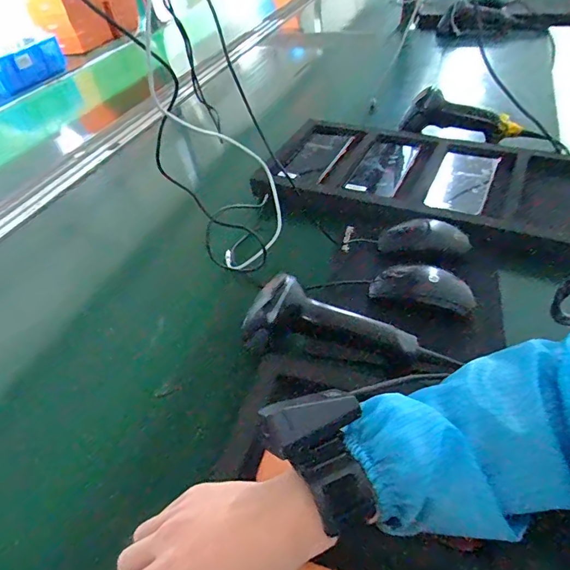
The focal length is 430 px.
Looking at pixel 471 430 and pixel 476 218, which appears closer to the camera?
pixel 471 430

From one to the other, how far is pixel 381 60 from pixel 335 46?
200 mm

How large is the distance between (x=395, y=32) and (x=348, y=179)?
2.762 ft

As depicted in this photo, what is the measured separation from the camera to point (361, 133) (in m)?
0.72

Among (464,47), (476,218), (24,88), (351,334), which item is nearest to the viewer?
(351,334)

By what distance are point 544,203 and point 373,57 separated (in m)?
0.94

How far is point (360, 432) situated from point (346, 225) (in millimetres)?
334

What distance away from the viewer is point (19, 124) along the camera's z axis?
1.25 m

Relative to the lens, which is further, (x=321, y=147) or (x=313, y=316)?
(x=321, y=147)

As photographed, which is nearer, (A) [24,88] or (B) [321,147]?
(B) [321,147]

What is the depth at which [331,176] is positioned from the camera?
24.99 inches

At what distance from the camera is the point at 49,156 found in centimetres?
130.2

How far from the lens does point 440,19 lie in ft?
3.61

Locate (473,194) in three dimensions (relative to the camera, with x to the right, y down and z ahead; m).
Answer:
(0.263, -0.126, 0.594)

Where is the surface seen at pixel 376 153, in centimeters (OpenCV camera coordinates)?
(14.4, -20.7, 67.2)

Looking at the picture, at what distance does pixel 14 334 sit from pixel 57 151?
0.87m

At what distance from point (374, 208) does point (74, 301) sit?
0.49 meters

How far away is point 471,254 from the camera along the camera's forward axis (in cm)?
51.4

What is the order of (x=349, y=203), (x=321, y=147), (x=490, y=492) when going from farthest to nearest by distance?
(x=321, y=147) > (x=349, y=203) > (x=490, y=492)

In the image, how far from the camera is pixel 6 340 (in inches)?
25.16

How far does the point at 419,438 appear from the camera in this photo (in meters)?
0.28

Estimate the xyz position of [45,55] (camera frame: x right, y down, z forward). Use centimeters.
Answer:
(-68.3, -65.4, 121.2)

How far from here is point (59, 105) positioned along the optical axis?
1.27 meters
